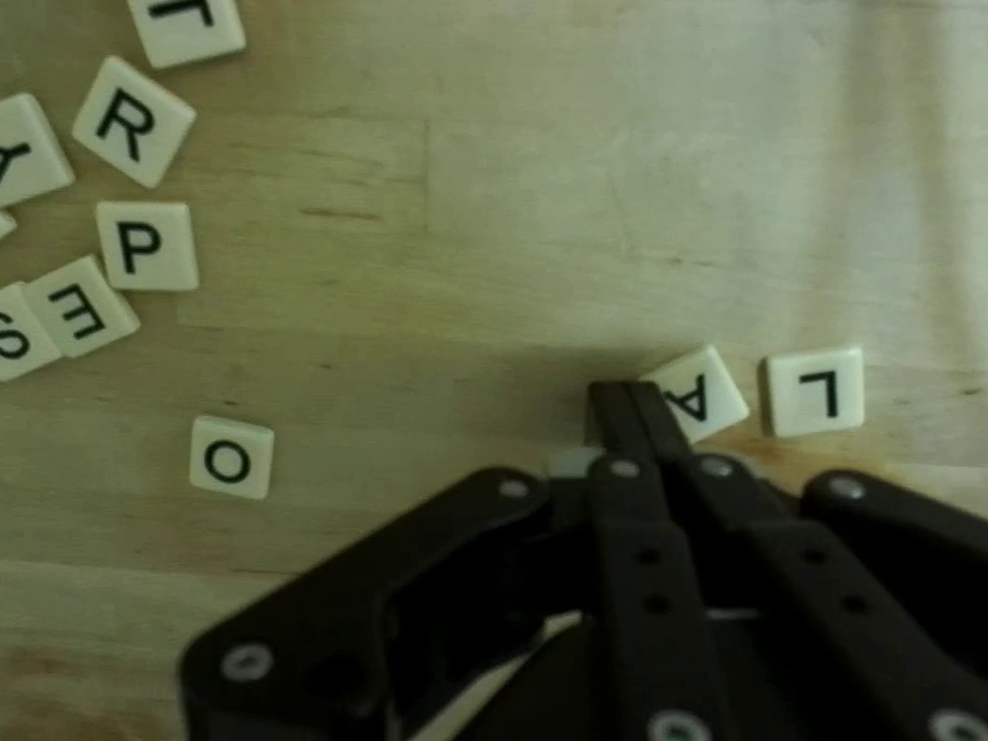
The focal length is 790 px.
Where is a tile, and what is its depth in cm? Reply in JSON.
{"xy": [708, 396], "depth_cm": 17.1}
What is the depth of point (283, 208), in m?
0.164
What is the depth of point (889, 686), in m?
0.073
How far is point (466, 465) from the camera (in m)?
0.186
